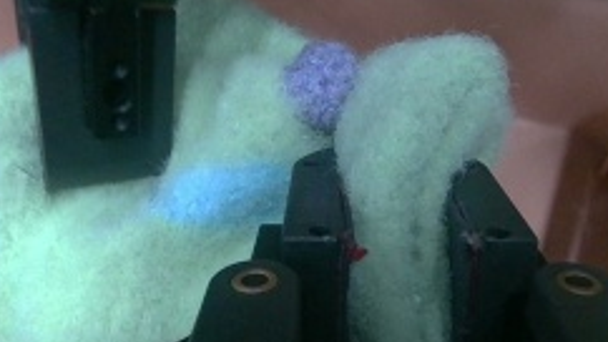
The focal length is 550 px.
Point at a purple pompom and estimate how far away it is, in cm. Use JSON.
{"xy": [320, 71], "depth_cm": 10.2}
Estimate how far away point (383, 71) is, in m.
0.097
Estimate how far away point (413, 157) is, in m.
0.087
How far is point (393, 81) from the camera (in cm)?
9.4
